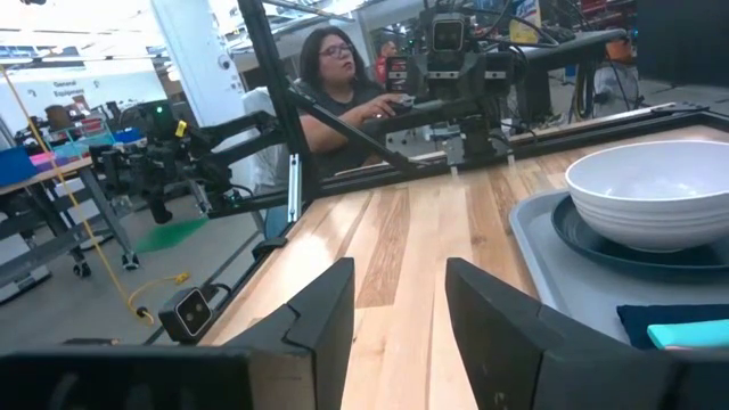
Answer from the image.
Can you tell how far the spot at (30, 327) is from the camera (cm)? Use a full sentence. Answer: In camera coordinates, the spot at (30, 327) has a depth of 270.8 cm.
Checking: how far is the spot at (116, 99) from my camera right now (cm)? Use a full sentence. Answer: The spot at (116, 99) is at a depth of 411.4 cm.
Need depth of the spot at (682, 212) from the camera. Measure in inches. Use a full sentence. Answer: Seen from the camera, the spot at (682, 212) lies at a depth of 11.5 in.
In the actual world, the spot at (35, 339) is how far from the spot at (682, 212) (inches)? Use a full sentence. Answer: The straight-line distance between the spot at (35, 339) and the spot at (682, 212) is 134.7 in.
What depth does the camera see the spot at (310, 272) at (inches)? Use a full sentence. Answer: In this image, the depth of the spot at (310, 272) is roughly 20.3 in.
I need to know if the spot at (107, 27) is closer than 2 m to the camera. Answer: no
